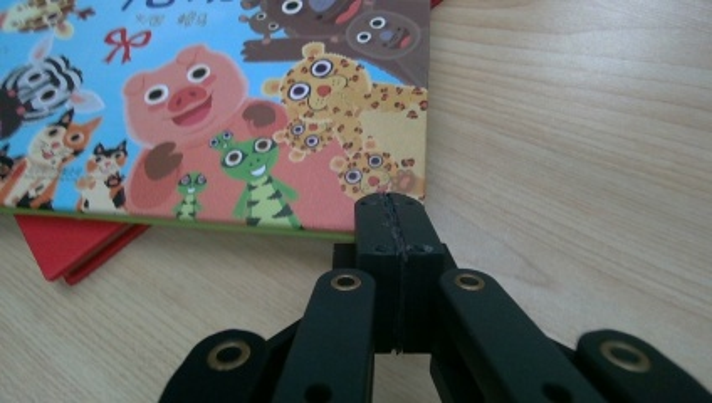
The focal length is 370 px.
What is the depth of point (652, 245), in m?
0.117
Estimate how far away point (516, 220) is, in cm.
12.5
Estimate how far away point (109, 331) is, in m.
0.123
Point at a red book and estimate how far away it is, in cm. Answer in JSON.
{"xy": [69, 257], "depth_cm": 12.7}
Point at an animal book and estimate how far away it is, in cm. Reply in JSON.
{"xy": [215, 113], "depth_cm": 12.3}
